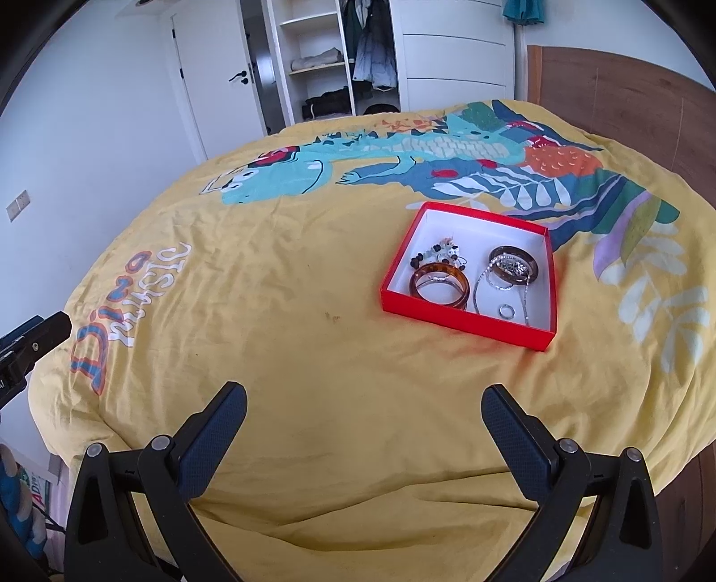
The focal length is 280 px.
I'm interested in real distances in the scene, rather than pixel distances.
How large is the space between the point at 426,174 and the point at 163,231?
693 mm

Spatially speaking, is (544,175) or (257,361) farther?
(544,175)

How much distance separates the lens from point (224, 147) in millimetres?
1824

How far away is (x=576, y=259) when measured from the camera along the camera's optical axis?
30.8 centimetres

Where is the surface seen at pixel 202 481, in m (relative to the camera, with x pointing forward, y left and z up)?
(0.061, 0.050, -0.054)

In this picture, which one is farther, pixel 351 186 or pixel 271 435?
pixel 351 186

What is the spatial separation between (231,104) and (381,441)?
2.282 meters

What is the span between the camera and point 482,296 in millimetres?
325

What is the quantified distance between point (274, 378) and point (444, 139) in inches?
32.92

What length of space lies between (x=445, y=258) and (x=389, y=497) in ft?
0.980

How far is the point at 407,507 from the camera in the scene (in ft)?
0.594

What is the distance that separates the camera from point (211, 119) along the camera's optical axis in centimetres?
162.6

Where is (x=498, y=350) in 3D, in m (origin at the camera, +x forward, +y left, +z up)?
(0.270, -0.144, -0.048)

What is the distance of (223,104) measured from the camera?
4.897 feet

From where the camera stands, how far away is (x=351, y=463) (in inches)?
8.50

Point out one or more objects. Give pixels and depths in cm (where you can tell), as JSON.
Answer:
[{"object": "bead bracelet", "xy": [441, 254]}, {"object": "wooden headboard", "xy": [627, 107]}, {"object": "silver chain", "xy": [482, 273]}, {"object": "red box", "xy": [465, 322], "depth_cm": 28.2}, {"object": "yellow bedspread", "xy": [291, 278], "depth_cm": 39.0}, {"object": "small ring", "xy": [506, 310]}]

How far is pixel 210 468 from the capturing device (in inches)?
2.66

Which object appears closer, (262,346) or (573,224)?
(262,346)
